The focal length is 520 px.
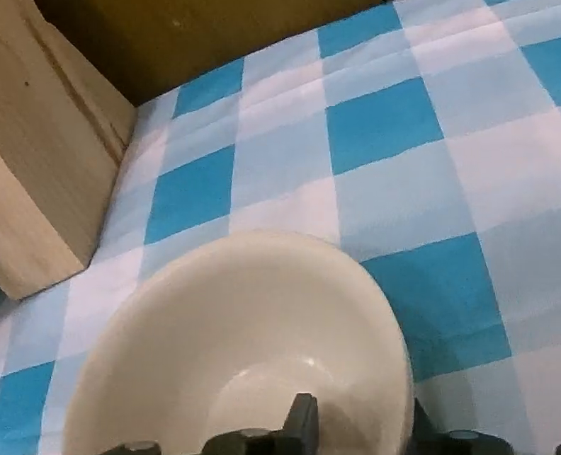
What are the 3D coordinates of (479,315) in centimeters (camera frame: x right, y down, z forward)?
(6.9, 3.0, 17.5)

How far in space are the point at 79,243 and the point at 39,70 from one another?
115 mm

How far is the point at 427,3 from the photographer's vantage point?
32.5 cm

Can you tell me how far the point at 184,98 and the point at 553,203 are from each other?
274 millimetres

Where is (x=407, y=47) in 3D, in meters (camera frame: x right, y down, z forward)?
(0.073, -0.109, 0.298)

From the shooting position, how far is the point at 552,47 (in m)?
0.246

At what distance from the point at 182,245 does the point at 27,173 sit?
101 millimetres

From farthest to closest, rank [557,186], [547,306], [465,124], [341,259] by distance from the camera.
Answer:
[465,124]
[557,186]
[547,306]
[341,259]

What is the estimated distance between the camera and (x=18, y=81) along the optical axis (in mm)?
284

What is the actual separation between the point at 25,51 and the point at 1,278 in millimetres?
143

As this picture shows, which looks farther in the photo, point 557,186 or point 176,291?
point 557,186

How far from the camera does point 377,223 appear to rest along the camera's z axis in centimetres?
22.3

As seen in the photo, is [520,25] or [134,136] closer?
[520,25]

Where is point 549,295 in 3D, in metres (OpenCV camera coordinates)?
(0.093, 0.022, 0.167)

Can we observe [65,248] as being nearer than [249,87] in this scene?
Yes

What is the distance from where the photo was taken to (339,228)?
9.10 inches

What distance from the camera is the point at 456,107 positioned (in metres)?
0.247

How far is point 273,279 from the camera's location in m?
0.164

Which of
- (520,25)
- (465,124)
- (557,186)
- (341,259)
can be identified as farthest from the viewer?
(520,25)

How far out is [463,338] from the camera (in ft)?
0.566

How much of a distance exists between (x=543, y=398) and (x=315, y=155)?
167mm

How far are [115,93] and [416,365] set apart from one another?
31.0cm

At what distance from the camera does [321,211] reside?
9.56 inches
